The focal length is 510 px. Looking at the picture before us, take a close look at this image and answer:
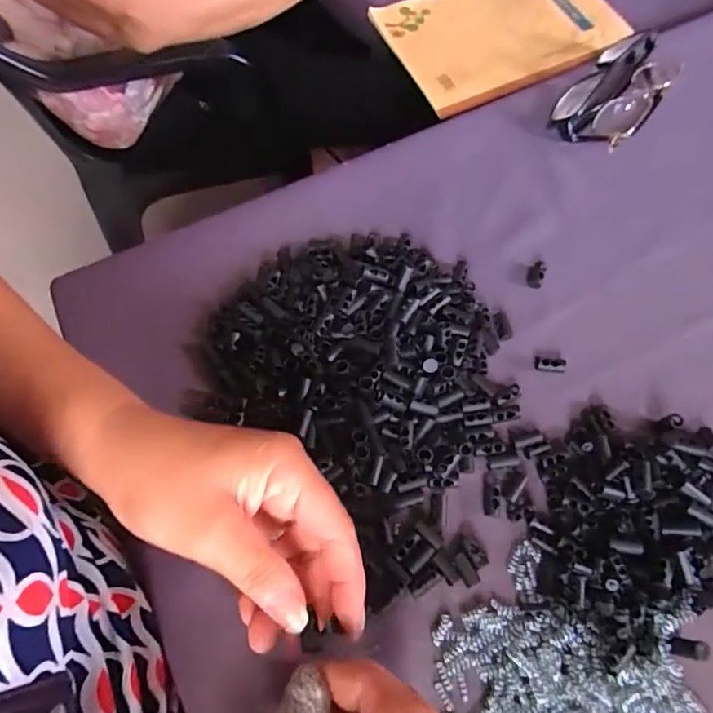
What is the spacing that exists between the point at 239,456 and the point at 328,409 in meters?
0.10

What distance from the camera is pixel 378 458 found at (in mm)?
307

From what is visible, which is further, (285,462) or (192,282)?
(192,282)

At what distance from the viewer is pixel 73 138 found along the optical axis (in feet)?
2.25

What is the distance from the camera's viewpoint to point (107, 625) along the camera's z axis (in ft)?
0.82

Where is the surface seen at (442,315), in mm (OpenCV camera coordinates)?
(56, -27, 334)

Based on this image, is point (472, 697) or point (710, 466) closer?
point (472, 697)

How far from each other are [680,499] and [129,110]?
2.254ft

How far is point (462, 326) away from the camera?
0.33 metres

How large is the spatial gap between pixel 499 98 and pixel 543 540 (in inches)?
14.29

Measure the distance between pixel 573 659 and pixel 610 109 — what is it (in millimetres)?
400

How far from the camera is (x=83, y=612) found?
0.24m

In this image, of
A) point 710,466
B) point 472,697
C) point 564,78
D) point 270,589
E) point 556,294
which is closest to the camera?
point 270,589

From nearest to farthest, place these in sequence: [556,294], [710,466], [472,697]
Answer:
1. [472,697]
2. [710,466]
3. [556,294]

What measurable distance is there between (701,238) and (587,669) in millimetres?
309

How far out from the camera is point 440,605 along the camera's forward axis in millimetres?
278

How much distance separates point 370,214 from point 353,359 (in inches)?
4.86

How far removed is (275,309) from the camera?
33.9 centimetres

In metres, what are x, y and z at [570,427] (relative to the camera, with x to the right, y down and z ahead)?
(0.134, 0.044, 0.321)

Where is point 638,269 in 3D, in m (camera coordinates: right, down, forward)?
(0.204, -0.063, 0.370)

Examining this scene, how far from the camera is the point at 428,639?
0.27 metres

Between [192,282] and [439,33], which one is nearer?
[192,282]

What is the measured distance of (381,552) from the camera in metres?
0.29
